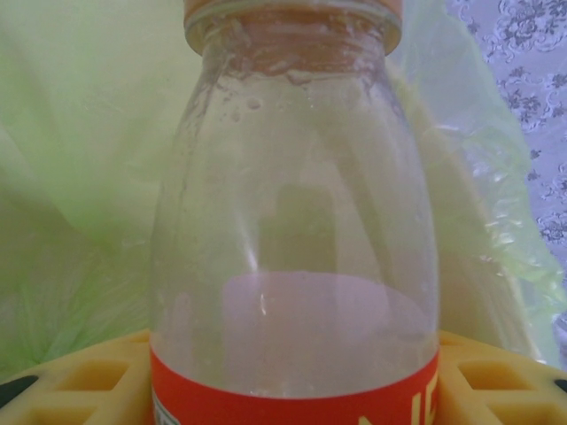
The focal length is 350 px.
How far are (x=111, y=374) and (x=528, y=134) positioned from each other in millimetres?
426

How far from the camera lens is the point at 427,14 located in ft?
1.060

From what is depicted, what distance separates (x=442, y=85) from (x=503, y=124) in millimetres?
81

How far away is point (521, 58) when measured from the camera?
315 mm

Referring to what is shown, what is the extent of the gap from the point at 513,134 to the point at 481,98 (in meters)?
0.055

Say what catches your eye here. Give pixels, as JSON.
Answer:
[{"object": "clear orange-capped bottle", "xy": [292, 222]}]

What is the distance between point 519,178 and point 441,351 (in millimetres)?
411

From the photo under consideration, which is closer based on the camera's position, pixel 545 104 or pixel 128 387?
pixel 128 387

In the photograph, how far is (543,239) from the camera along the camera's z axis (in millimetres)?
447

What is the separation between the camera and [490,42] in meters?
0.319

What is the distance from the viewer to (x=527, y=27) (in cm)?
29.6

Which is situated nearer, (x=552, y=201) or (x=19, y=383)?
(x=19, y=383)

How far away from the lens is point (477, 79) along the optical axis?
34.7cm

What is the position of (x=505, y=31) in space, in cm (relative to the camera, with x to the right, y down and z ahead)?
(19.5, -16.3, 30.8)

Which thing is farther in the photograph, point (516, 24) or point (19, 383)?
point (516, 24)

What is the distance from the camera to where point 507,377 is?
67mm

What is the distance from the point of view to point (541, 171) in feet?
1.254

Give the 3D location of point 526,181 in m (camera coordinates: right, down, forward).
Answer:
(0.278, -0.037, 0.400)
